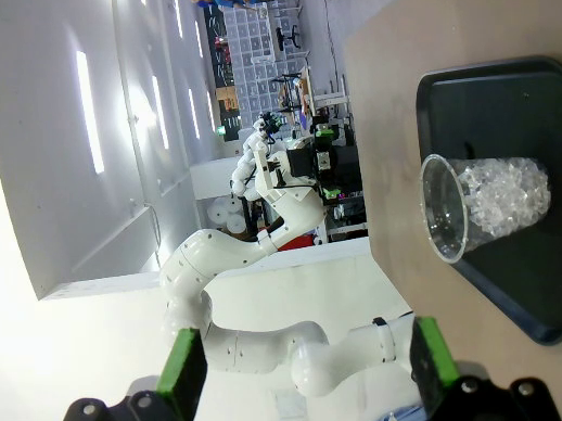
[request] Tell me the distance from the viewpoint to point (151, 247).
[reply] It's roughly 424.7cm from the lens.
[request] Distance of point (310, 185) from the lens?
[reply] It's 74.5cm away.
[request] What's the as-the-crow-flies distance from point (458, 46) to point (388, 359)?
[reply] Just about 73.8cm.
